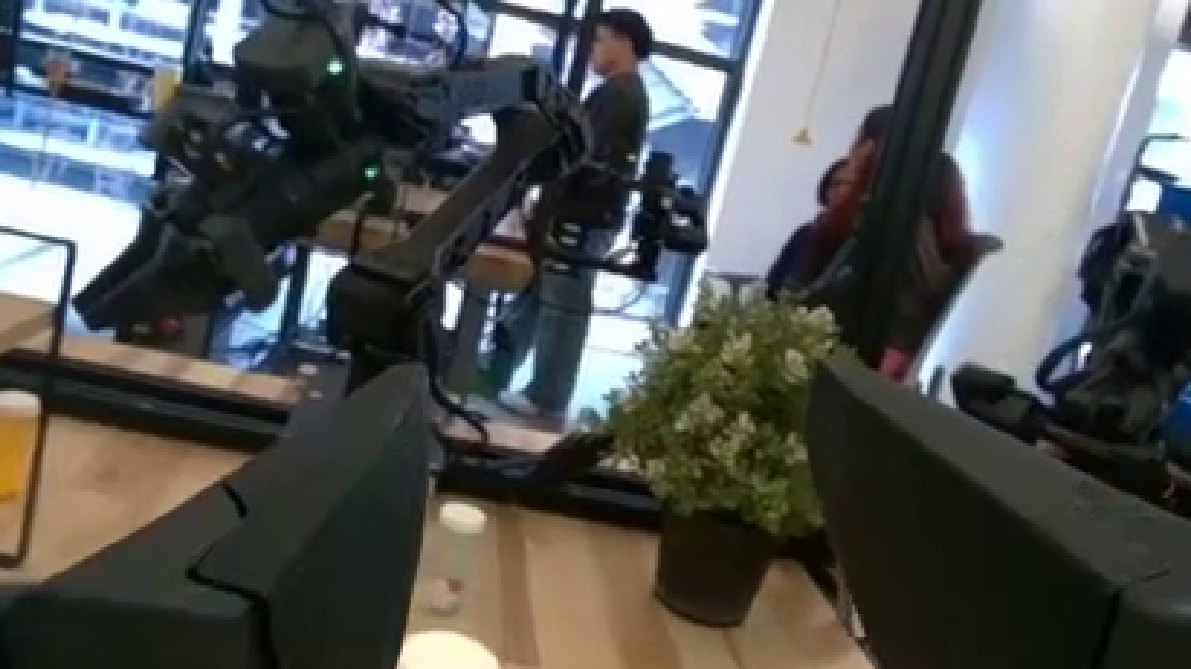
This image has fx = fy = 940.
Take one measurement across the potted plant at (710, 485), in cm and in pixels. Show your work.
Physical size ~ 21.4 cm
Edges: (695, 620), (732, 298)
Apparent size = sqrt((732 - 695)**2 + (620 - 298)**2) = 324 px
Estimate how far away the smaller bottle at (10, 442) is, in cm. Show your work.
Physical size ~ 6.5 cm
Edges: (7, 500), (14, 393)
Apparent size = sqrt((14 - 7)**2 + (500 - 393)**2) = 107 px
Distance = focal length * physical size / apparent size = 940 * 6.5 / 107 = 57.1 cm
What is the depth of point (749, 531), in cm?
59.1
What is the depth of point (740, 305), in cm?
61.2
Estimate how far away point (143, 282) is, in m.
0.549
